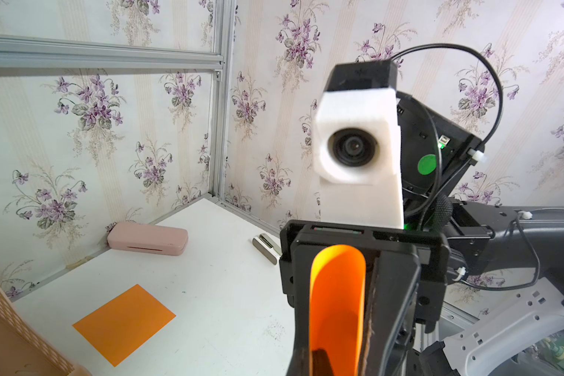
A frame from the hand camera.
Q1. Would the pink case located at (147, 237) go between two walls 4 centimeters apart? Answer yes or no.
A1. no

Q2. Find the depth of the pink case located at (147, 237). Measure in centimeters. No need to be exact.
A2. ~61 centimeters

